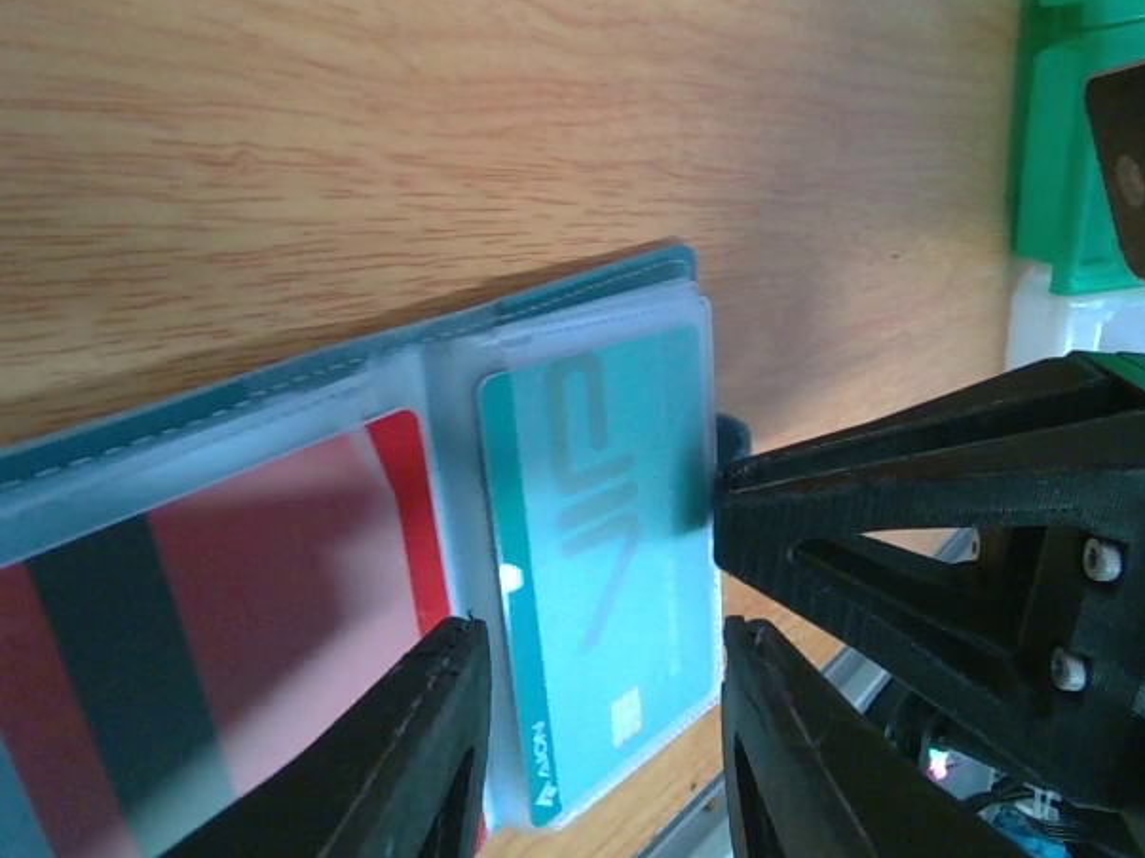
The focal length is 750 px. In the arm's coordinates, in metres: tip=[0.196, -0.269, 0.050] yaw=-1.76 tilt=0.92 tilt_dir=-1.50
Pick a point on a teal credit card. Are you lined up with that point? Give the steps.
Teal credit card: pixel (597, 435)
Going straight down, the gripper lands at: (450, 585)
Offset right in the image ~ 0.030 m
Offset up in the image ~ 0.018 m
Image right, in the arm's axes = (cos(yaw), sin(yaw)) = (cos(-1.76), sin(-1.76)) = (-0.188, -0.982)
Image up, in the arm's axes = (-sin(yaw), cos(yaw)) = (0.982, -0.188)
Move = offset right * image right + offset up * image up = 0.030 * (-0.188, -0.982) + 0.018 * (0.982, -0.188) = (0.012, -0.033) m
New position = tip + move = (0.196, -0.269) + (0.012, -0.033) = (0.208, -0.302) m
Distance to move = sqrt(0.012**2 + (-0.033)**2) = 0.035 m
Lined up (within 0.02 m)? 0.035 >= 0.02, so no
